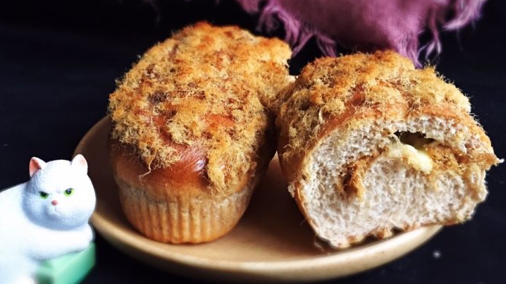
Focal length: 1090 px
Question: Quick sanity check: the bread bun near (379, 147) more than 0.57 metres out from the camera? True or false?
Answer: False

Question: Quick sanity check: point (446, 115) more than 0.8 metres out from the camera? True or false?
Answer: False

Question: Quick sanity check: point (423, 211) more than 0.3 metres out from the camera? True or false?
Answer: True

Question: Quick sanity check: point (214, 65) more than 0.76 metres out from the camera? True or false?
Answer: False

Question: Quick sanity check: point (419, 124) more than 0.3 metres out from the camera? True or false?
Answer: True

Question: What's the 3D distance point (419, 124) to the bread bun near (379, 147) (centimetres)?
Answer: 2 centimetres

